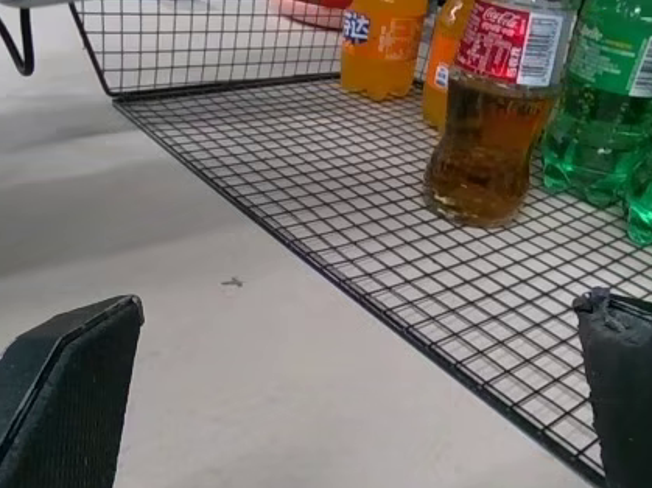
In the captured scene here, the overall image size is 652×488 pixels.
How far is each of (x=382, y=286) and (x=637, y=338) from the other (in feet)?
0.61

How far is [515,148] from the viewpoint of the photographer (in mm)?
304

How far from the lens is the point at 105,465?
0.08 meters

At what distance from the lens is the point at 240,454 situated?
179mm

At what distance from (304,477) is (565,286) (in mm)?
169

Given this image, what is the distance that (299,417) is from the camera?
7.67 inches

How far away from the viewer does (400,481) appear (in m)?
0.18

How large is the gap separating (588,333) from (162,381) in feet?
0.48

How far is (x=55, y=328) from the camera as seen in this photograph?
0.08 meters

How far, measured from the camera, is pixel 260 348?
22.1 cm

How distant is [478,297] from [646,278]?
99mm

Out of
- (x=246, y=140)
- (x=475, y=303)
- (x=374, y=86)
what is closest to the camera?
(x=475, y=303)

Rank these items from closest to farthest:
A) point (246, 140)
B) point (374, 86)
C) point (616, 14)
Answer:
point (616, 14)
point (246, 140)
point (374, 86)

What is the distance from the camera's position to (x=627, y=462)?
0.08 metres

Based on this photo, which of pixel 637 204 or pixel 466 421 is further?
pixel 637 204

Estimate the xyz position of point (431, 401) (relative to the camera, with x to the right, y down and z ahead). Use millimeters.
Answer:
(36, 53, 208)

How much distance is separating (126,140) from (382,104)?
202 mm

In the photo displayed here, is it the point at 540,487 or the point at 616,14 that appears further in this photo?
the point at 616,14

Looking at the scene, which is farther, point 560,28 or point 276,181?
point 276,181

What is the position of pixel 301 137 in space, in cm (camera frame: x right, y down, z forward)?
(-1.6, -7.0, 40.5)

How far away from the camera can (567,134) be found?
1.179 feet

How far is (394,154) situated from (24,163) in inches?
8.69

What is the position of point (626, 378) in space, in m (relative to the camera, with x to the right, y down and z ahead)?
(0.041, 0.019, 0.085)
